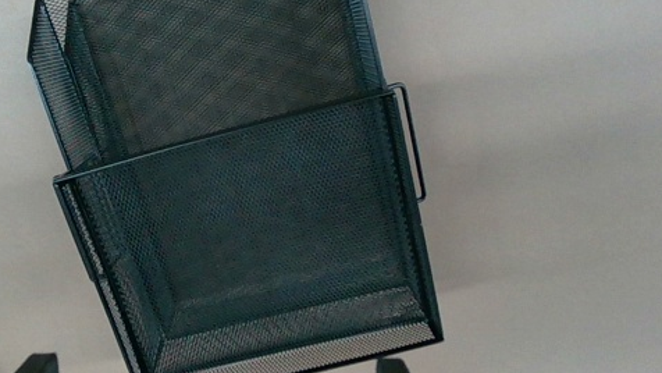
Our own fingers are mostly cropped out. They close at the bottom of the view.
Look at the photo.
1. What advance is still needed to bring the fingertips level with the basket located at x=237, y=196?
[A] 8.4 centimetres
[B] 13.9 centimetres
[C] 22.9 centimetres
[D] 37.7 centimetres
[D]
